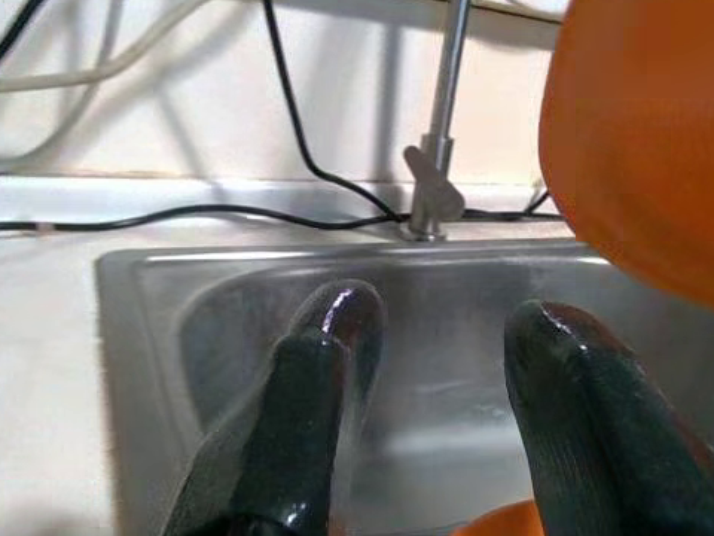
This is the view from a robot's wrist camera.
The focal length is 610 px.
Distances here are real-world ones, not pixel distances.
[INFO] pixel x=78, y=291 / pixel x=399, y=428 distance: 29.2 cm.
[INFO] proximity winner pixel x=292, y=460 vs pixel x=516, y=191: Pixel x=292, y=460.
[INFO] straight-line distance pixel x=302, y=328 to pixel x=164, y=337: 25.8 cm.
